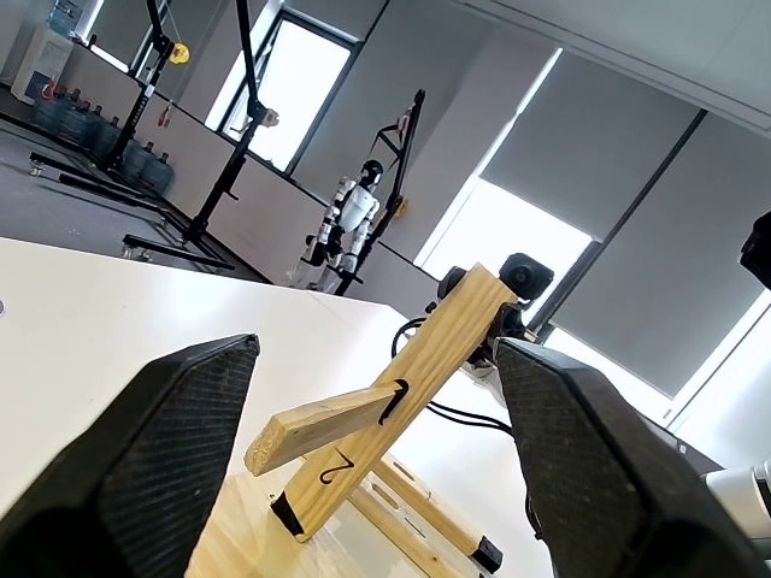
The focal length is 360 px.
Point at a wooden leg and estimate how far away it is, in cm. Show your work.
Position in the image: (455, 328)
Edges: (286, 525), (497, 280)
Span in the image = √((497 − 286)² + (525 − 280)²) = 323 px
Real span ≈ 22.3 cm
Depth = focal length × real span ÷ span in the image = 360 × 22.3 ÷ 323 = 24.9 cm
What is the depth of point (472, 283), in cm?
23.2
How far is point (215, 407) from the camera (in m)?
0.08
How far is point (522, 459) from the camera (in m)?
0.09
